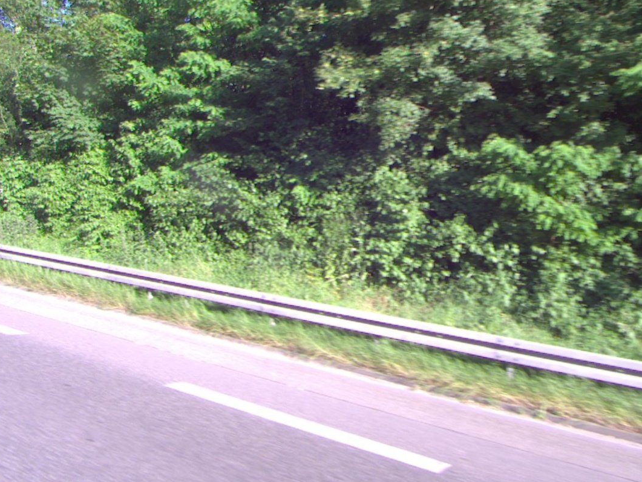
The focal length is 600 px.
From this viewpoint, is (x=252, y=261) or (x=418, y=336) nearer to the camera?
(x=418, y=336)

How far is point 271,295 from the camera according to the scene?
11.8m

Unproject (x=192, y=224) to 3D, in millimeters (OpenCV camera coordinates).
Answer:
(-3223, -395, 15124)

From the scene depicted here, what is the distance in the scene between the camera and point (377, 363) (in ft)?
27.5

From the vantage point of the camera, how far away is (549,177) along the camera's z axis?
10.3 meters

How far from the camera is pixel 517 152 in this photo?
10.5 meters

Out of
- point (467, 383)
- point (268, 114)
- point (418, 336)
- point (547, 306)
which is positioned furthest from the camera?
point (268, 114)

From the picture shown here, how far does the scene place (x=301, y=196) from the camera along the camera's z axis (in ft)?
43.8

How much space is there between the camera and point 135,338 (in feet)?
29.7

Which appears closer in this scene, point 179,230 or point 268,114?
point 268,114

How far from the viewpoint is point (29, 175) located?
20.1 metres

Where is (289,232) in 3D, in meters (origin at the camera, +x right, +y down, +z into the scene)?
(-0.70, -0.18, 13.57)

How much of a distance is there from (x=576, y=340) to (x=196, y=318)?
6.38 m

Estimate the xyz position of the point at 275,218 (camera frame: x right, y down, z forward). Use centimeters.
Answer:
(-102, -48, 1364)

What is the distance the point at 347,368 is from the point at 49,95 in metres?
14.5

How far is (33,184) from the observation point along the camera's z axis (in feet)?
65.4

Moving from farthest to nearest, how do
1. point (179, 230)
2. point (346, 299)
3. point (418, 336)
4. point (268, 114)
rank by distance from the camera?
point (179, 230) > point (268, 114) > point (346, 299) > point (418, 336)

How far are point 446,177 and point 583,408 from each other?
5780 mm

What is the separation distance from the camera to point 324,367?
8.71 meters

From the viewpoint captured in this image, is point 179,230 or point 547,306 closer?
point 547,306

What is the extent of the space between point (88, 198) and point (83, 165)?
1.41 metres

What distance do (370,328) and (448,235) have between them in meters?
3.11

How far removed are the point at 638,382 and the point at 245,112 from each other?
35.3ft
